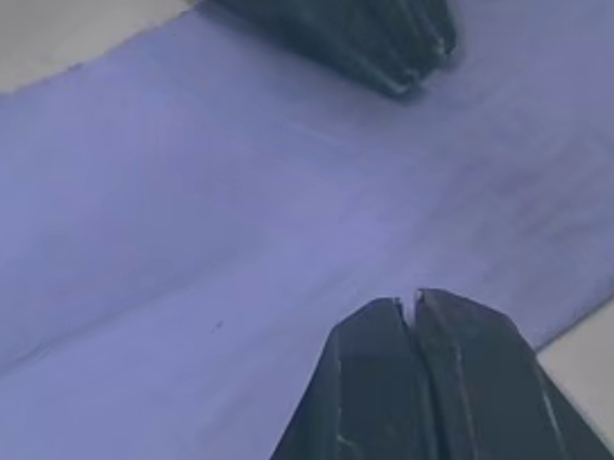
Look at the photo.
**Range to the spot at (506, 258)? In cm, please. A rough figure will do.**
The camera is 11cm from the spot at (506, 258).

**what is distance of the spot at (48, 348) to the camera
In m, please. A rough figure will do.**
Its depth is about 0.11m.

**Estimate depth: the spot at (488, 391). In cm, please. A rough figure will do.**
The depth is 7cm.

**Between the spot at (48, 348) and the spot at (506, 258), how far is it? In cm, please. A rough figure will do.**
6cm or so.

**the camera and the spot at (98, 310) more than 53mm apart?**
yes

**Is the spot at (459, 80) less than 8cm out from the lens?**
no

